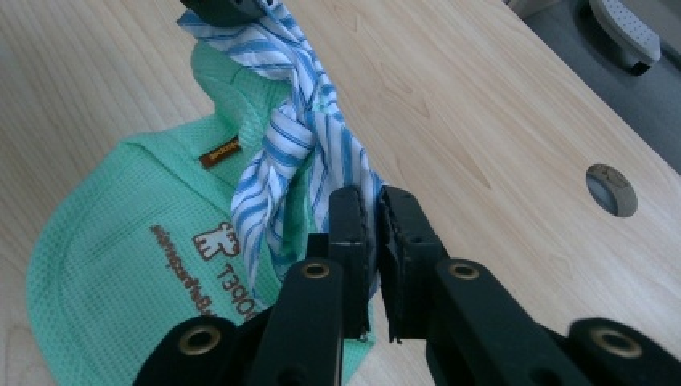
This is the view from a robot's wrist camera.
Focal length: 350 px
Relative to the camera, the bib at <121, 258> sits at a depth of 181 mm.
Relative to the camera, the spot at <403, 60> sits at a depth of 295 mm.
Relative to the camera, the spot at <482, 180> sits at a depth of 261 mm.
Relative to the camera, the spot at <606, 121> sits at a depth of 324 mm.
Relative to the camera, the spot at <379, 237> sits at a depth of 93 mm.
